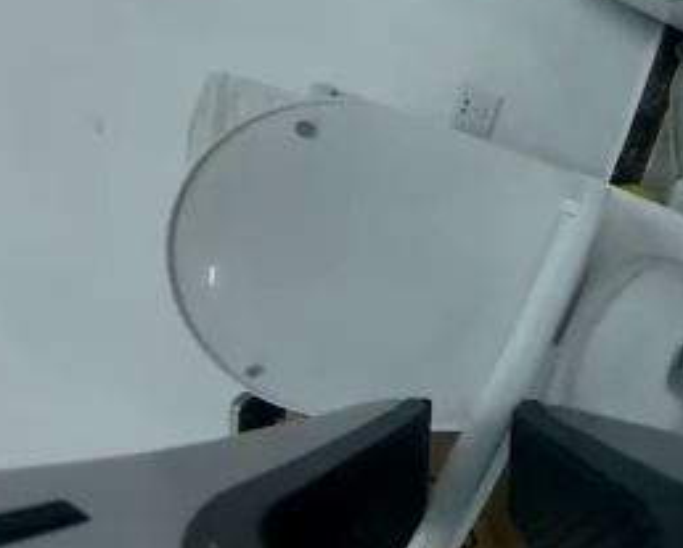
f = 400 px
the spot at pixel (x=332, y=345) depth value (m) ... 0.44
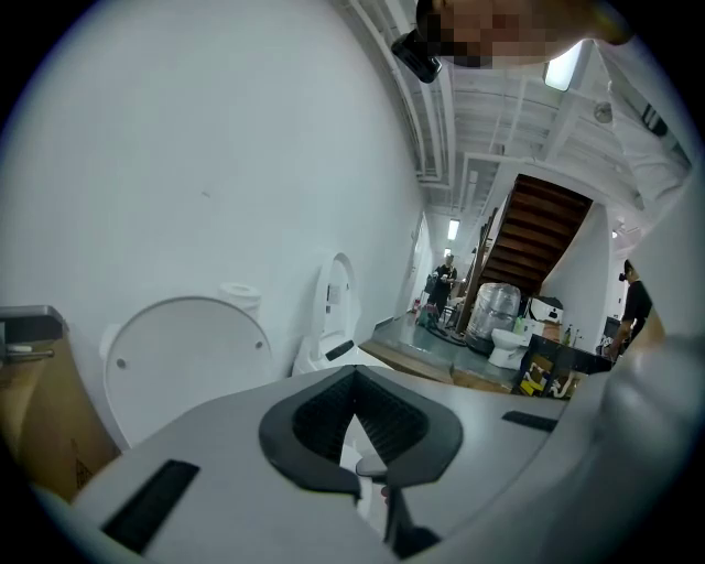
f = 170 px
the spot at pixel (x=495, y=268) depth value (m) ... 2.54
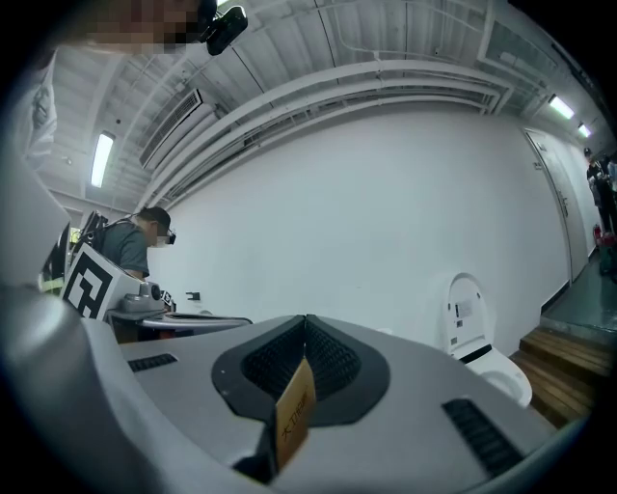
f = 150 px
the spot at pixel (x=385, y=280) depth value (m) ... 0.87
